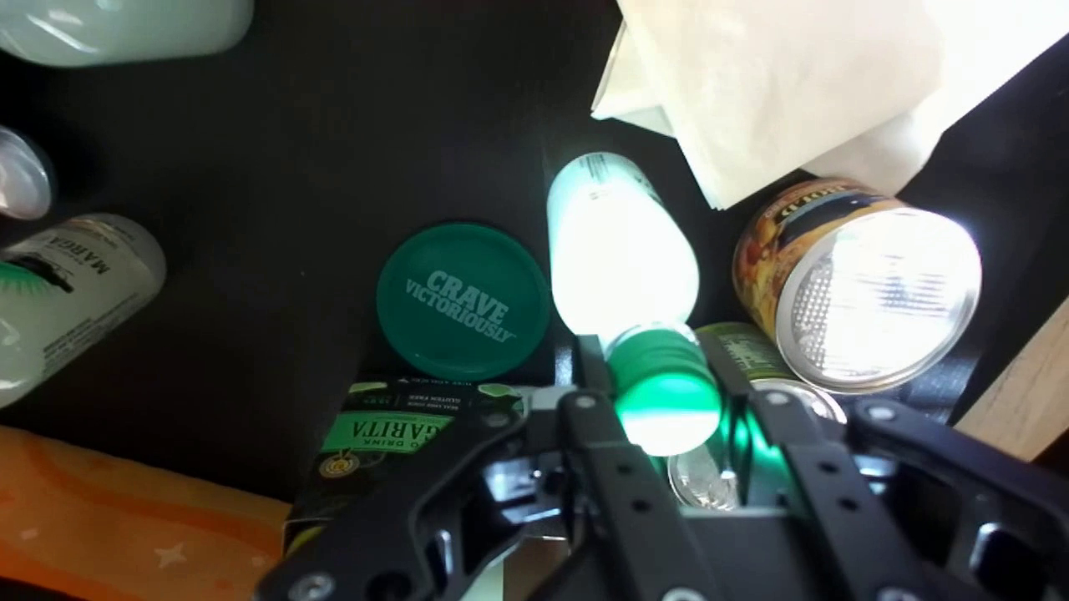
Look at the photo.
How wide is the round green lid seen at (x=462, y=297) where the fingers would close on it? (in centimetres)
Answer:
about 8.7 cm
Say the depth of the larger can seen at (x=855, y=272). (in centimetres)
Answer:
about 25.5 cm
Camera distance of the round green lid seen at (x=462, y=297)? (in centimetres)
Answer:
about 31.1 cm
